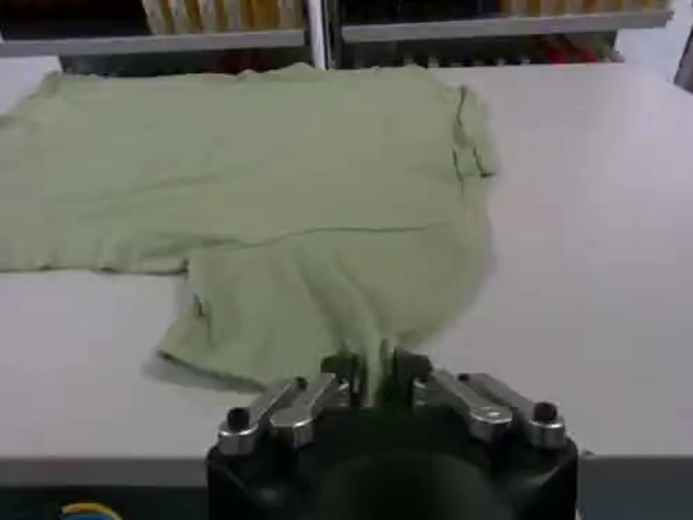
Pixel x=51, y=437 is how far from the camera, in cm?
The depth is 21.4 cm.
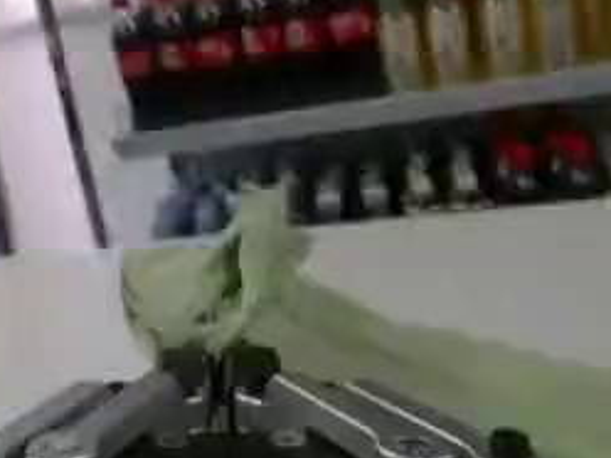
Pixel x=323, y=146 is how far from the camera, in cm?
The depth is 154.1 cm.
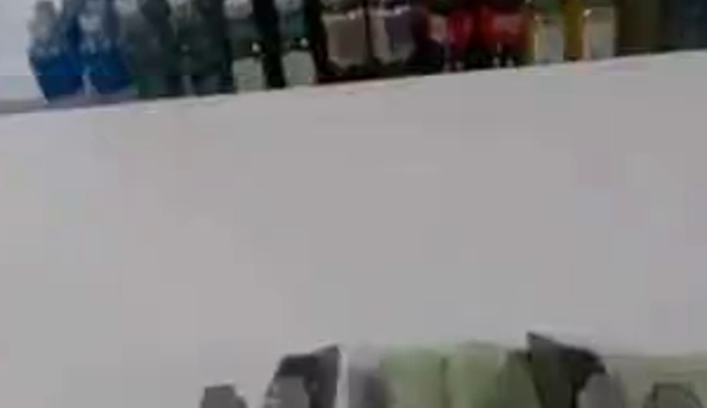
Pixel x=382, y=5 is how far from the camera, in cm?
The depth is 108.1 cm.
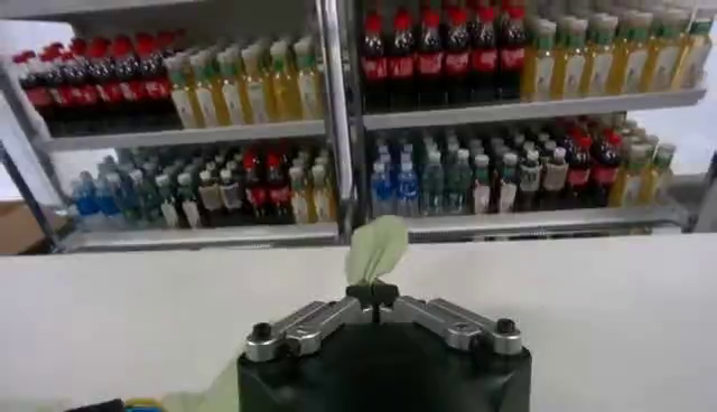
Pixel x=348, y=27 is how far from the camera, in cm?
The depth is 90.0 cm.
